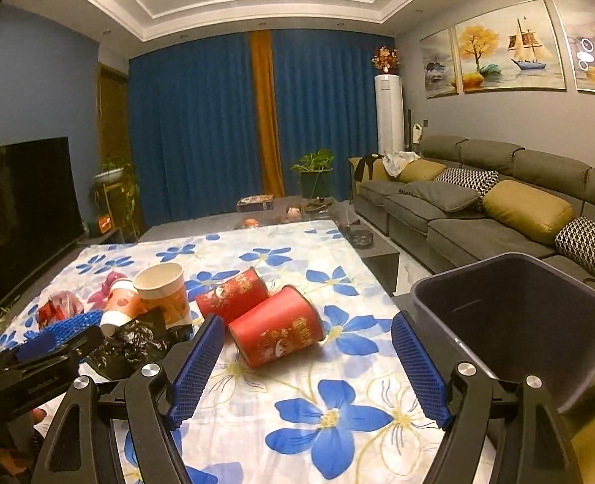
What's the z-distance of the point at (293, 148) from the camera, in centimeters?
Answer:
The point at (293, 148) sits about 318.9 cm away.
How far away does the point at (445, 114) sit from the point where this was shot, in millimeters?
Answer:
Roughly 2255 mm.
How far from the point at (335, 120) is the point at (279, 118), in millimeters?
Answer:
721 mm
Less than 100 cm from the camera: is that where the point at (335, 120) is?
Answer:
Nope
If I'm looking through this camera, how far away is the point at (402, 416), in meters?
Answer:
The camera is 0.175 m from the point at (402, 416).
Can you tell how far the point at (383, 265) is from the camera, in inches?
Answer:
About 40.8 in.
